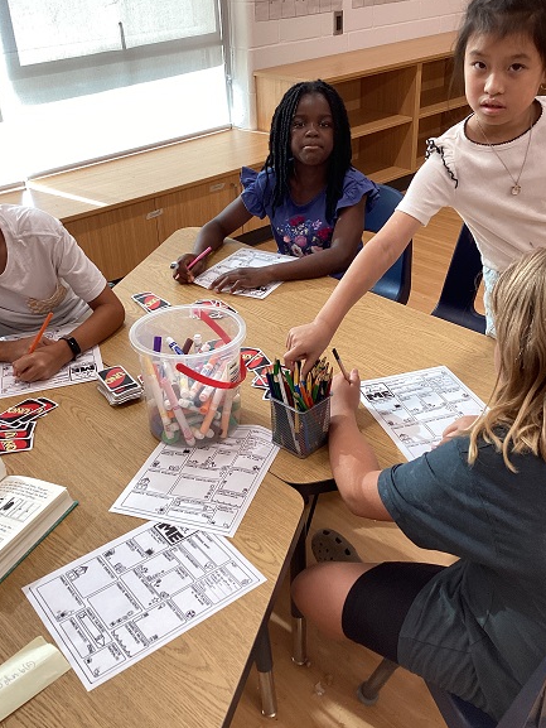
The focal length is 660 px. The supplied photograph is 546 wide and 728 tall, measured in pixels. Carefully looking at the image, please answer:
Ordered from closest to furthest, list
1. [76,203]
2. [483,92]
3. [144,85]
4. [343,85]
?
[483,92], [76,203], [144,85], [343,85]

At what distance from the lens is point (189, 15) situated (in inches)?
139

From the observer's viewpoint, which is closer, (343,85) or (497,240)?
(497,240)

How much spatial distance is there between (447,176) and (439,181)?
2cm

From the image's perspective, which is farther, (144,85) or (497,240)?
(144,85)

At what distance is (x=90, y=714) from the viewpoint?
2.59 feet

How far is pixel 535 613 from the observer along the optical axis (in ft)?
3.06

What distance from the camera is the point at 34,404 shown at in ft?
4.39

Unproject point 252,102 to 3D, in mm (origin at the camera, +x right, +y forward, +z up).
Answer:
(-119, 3847, 1544)

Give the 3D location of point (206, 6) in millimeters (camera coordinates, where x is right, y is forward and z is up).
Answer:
(-370, 3580, 1974)

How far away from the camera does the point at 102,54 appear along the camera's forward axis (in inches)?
129

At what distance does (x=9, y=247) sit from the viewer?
5.30 feet

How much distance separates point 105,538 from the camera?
1020 millimetres

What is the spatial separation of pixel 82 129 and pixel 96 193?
0.55 m

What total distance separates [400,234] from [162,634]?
3.09ft

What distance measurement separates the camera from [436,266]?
3.58 m

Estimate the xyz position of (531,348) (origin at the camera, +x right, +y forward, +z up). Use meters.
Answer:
(0.33, 0.84, 0.02)

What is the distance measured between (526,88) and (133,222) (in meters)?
2.05

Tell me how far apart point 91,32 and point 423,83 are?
8.50 feet

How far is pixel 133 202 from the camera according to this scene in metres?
2.97

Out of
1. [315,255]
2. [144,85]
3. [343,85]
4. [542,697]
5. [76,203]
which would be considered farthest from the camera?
[343,85]

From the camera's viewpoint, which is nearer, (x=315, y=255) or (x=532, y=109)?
(x=532, y=109)

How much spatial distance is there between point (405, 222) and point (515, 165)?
0.29 m
